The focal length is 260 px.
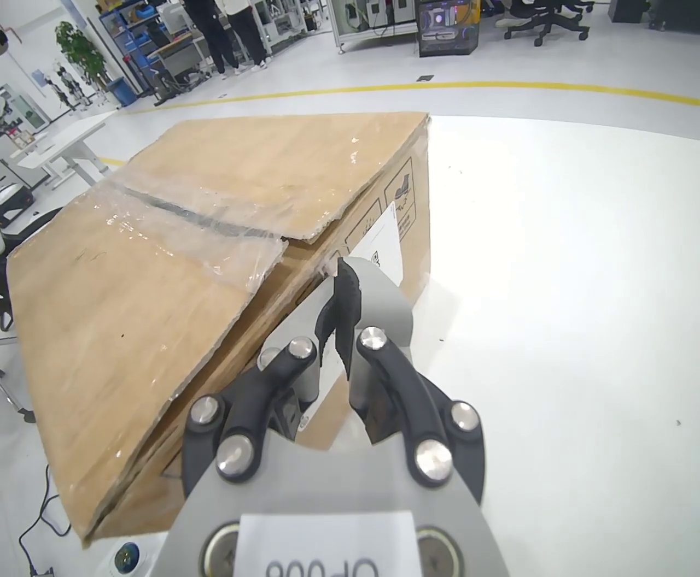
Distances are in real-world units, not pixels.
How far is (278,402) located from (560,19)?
3.30 m

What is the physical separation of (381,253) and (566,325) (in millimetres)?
180

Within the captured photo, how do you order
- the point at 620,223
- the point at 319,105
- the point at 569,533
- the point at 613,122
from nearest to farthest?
the point at 569,533, the point at 620,223, the point at 613,122, the point at 319,105

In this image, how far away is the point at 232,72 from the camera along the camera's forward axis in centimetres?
403.9

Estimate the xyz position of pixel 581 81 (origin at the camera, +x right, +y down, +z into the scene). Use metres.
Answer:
(1.518, -1.249, 1.468)

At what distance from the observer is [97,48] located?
3.85 meters

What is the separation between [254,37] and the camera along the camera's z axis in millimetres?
3508

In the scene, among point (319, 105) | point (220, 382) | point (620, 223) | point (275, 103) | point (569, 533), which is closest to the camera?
point (220, 382)

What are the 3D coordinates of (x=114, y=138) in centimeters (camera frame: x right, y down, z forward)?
(-341.9, -214.4, 375.9)

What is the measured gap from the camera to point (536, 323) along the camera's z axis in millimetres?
220

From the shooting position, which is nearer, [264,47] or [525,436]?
[525,436]

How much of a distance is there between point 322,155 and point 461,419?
147 millimetres

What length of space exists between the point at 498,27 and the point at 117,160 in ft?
14.43

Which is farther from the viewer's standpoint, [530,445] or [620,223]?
[620,223]

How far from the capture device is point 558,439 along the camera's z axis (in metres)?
0.17

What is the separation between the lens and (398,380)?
0.243 ft

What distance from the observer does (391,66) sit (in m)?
2.33

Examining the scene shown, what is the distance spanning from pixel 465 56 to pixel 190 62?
443.5cm

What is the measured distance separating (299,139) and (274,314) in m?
0.13

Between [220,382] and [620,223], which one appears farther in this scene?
[620,223]

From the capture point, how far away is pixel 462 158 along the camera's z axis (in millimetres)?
376

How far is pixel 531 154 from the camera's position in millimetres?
342

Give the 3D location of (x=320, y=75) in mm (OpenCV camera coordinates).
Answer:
(-217, -2213, 2743)
